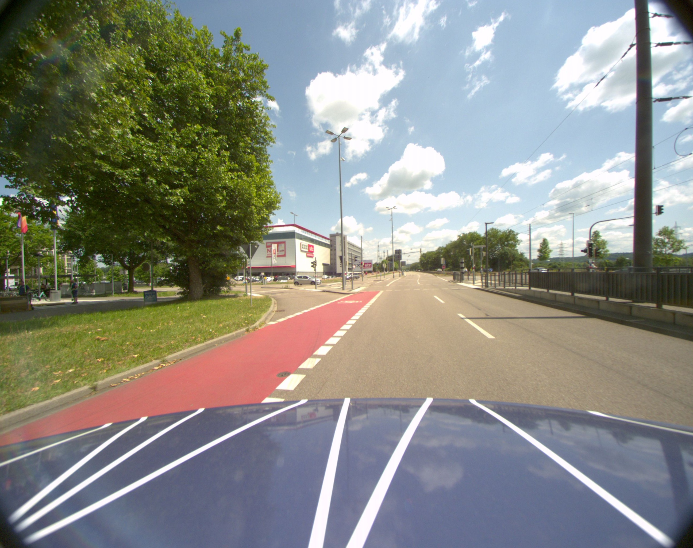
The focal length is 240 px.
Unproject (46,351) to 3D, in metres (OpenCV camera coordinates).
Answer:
(-6.07, 1.50, 4.91)

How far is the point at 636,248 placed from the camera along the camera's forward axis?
644 cm

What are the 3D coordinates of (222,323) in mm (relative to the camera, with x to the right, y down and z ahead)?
(-4062, 1528, 7898)

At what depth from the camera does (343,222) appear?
21153 millimetres

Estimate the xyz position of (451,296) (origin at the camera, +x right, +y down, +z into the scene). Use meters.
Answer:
(6.03, 1.15, 14.21)

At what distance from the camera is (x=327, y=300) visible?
50.6ft

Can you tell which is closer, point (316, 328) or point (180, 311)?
point (316, 328)

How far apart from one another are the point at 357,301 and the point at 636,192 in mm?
10793

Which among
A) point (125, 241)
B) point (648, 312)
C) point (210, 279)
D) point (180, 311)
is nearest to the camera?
point (648, 312)

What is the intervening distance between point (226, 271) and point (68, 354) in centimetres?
1036

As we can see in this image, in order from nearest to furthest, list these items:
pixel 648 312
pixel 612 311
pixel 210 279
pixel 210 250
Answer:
pixel 648 312 < pixel 612 311 < pixel 210 250 < pixel 210 279

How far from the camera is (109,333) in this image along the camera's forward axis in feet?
21.3

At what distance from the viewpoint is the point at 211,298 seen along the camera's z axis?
51.1ft

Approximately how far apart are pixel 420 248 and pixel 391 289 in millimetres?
35906

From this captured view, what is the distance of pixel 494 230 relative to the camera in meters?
78.2

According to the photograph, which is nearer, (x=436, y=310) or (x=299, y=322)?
(x=299, y=322)

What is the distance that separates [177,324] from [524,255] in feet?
292

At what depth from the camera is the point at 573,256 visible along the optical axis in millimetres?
49434

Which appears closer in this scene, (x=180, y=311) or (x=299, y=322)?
(x=299, y=322)

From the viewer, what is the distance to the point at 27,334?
6759 mm

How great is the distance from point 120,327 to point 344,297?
1150 centimetres

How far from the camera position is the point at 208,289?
53.8 feet

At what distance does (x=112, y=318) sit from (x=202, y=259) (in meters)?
8.28
